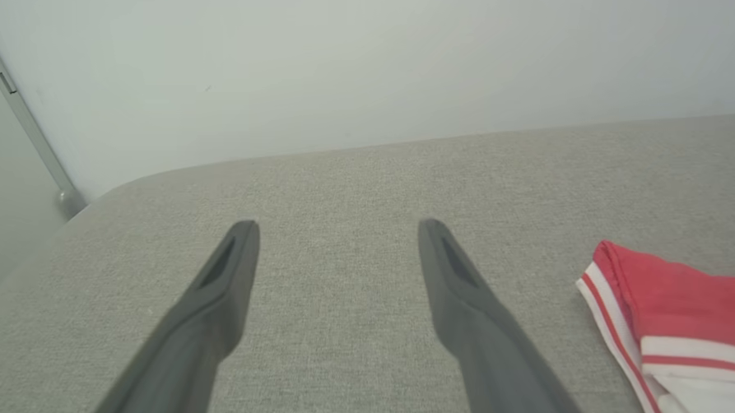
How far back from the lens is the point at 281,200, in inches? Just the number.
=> 14.7
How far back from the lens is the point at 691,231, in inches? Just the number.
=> 10.5
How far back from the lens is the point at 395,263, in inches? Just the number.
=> 11.0
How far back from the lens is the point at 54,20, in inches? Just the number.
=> 23.7
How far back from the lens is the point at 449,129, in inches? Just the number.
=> 25.8
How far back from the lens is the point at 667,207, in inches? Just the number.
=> 11.4
